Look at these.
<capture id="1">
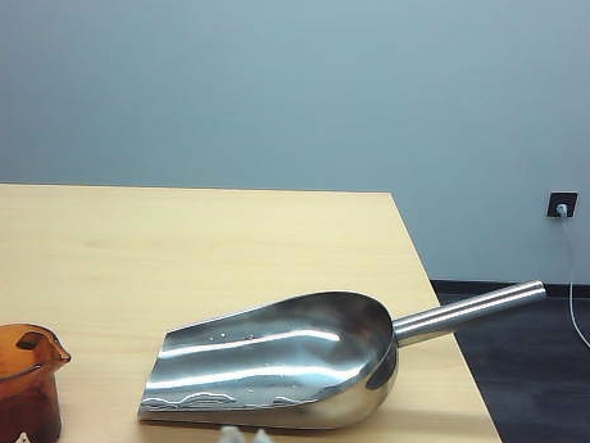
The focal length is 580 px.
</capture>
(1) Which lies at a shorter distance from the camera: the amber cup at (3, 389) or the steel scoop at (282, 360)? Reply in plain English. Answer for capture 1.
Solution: Of the steel scoop at (282, 360) and the amber cup at (3, 389), the one nearer the lens is the amber cup.
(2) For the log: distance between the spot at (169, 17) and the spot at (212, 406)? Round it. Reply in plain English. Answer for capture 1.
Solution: The segment joining the spot at (169, 17) and the spot at (212, 406) has a length of 1.6m.
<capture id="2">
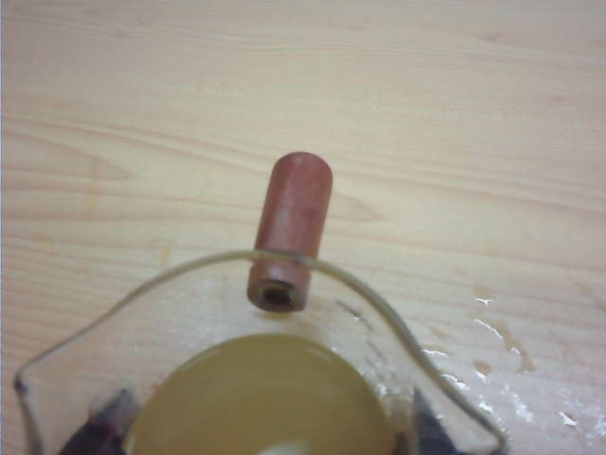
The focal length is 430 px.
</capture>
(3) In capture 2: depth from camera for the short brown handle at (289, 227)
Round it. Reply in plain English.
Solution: The short brown handle at (289, 227) has a depth from the camera of 0.1m.
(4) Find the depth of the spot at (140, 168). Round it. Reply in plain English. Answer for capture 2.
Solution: From the lens, the spot at (140, 168) is about 0.2m away.
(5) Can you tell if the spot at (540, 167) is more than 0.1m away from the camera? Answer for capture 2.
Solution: Yes.
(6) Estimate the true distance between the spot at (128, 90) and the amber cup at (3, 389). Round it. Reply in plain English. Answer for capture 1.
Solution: The spot at (128, 90) and the amber cup at (3, 389) are 1.6m apart.
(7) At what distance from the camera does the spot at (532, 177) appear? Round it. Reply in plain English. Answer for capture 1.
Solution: The z-distance from the camera to the spot at (532, 177) is 2.0m.
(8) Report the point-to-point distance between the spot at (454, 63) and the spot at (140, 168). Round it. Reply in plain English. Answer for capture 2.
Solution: The spot at (454, 63) and the spot at (140, 168) sit about 0.2m from each other.
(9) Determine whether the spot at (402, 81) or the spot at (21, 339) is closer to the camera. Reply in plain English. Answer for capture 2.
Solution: Of the spot at (402, 81) and the spot at (21, 339), the lower depth value goes to the spot at (21, 339).
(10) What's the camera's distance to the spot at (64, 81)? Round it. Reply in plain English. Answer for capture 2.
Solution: Relative to the camera, the spot at (64, 81) sits at a depth of 0.3m.
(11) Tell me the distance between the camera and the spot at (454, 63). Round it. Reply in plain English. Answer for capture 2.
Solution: The photo places the spot at (454, 63) at a depth of 0.3m.
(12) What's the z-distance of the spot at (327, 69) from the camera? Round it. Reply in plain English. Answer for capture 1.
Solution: Along the camera's viewing axis, the spot at (327, 69) is 1.8m out.
